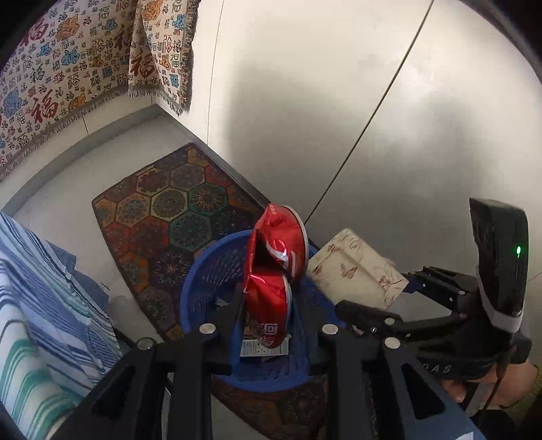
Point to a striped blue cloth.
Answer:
[41,305]

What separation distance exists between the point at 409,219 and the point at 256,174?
36.8 centimetres

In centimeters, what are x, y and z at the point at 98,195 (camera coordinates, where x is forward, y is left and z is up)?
(54.5, 59.6, 13.5)

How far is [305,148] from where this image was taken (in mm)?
352

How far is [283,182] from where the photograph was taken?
0.452 m

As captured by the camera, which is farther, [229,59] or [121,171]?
[121,171]

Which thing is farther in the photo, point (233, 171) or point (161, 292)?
point (233, 171)

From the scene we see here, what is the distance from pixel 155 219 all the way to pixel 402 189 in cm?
61.3

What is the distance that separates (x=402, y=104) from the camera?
0.184 metres

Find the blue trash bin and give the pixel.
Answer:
[196, 288]

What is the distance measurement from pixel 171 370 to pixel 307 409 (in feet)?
1.752

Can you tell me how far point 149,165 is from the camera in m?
0.648

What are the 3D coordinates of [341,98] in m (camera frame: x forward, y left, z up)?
(0.243, -0.109, 0.198)

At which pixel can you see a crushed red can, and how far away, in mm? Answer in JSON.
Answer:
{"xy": [274, 271], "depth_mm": 102}

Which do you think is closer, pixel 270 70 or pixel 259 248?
pixel 259 248

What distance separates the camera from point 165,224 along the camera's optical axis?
558 mm

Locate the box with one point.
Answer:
(352, 271)

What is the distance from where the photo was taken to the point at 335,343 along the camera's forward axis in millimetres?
64

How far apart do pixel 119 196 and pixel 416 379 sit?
0.774 metres

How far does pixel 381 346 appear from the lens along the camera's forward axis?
6.3 centimetres

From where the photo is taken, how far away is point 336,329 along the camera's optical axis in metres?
0.073
